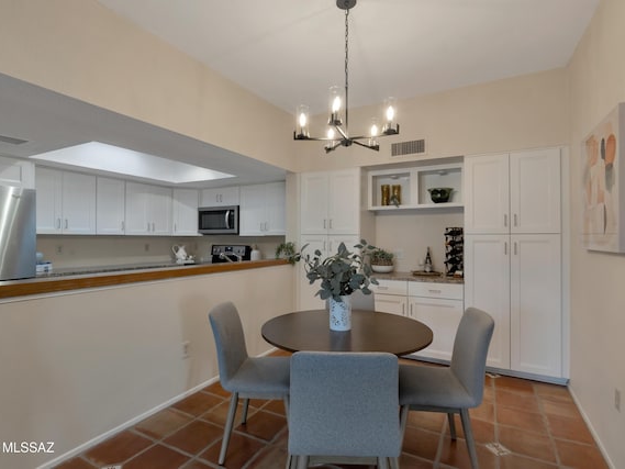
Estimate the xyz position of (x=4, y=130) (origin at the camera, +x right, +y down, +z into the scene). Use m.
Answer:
(-2.35, -0.80, 2.52)

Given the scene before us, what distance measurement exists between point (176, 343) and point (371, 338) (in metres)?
1.58

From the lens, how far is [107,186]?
4.40m

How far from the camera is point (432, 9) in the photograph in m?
2.12

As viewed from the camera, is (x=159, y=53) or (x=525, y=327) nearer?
(x=159, y=53)

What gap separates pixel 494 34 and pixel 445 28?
15.6 inches

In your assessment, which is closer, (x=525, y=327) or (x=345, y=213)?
(x=525, y=327)

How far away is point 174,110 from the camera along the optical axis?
8.17 ft

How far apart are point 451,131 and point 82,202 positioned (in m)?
4.34

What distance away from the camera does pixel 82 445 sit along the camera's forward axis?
194 cm

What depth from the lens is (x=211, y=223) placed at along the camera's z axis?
4.98 metres

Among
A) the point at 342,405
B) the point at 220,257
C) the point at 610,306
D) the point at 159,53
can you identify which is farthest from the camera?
the point at 220,257

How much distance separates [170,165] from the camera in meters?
4.74

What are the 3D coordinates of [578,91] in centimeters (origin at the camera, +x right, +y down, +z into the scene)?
(201, -108, 254)

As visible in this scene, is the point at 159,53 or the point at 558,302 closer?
the point at 159,53

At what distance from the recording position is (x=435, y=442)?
82.2 inches

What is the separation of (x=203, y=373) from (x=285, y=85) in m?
2.71

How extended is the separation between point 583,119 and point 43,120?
3.82m

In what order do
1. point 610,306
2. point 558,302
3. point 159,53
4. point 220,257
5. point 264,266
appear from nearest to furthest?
point 610,306 < point 159,53 < point 558,302 < point 264,266 < point 220,257

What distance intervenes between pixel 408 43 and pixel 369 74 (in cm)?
52

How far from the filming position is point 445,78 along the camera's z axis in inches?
120

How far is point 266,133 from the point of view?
3.54 metres

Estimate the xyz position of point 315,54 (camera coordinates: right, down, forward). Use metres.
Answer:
(0.02, -1.42, 2.62)
